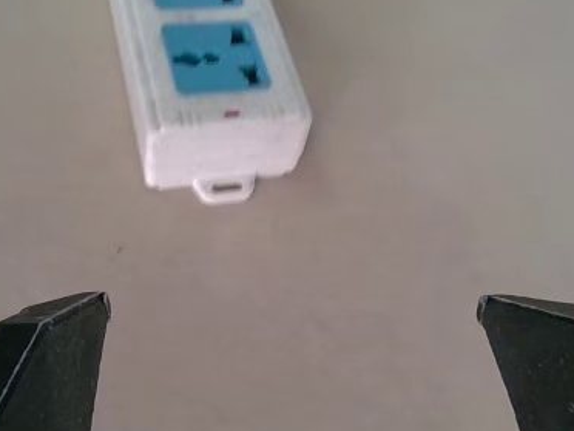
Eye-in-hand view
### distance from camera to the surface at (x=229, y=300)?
8.5 in, roughly.

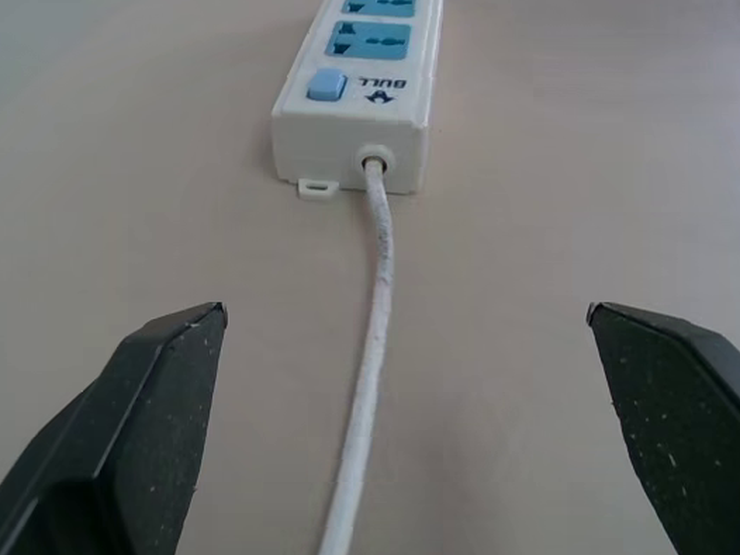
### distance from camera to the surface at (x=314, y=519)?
5.0 in, roughly.

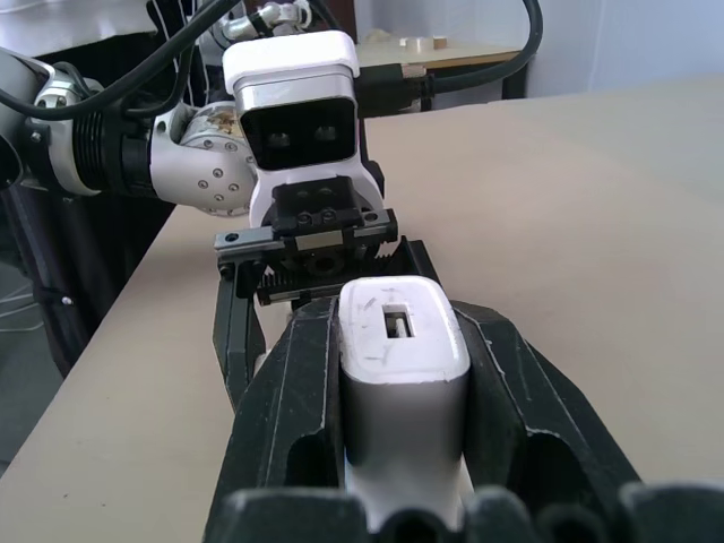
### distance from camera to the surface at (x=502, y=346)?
2.8 in, roughly.

